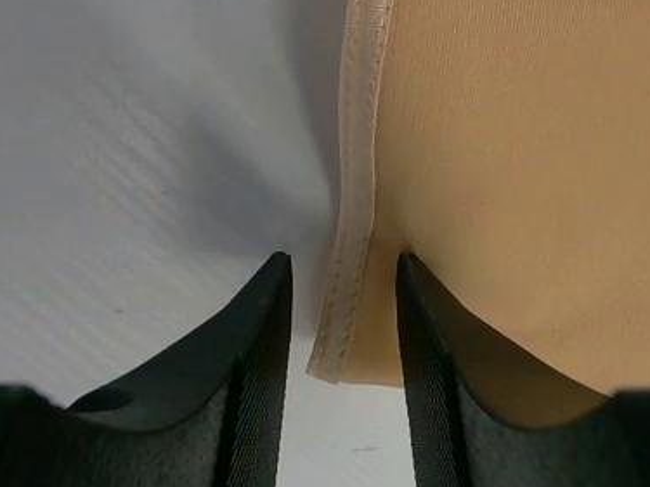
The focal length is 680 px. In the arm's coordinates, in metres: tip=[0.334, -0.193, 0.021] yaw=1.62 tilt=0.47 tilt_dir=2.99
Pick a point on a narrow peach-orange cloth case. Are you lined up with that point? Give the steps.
Narrow peach-orange cloth case: pixel (616, 134)
Going straight down, the gripper lands at: (341, 272)
Gap right in the image ≈ 0.056 m
Gap up in the image ≈ 0.032 m
Image right, in the arm's axes = (cos(yaw), sin(yaw)) = (cos(1.62), sin(1.62)) = (-0.049, 0.999)
Image up, in the arm's axes = (-sin(yaw), cos(yaw)) = (-0.999, -0.049)
Move = gap right × image right + gap up × image up = 0.056 × (-0.049, 0.999) + 0.032 × (-0.999, -0.049) = (-0.035, 0.054) m
Target = tip + move = (0.334, -0.193) + (-0.035, 0.054) = (0.299, -0.139) m
Distance to move = √((-0.035)² + 0.054²) = 0.064 m
Lined up (within 0.02 m)? 0.064 ≥ 0.02, so no
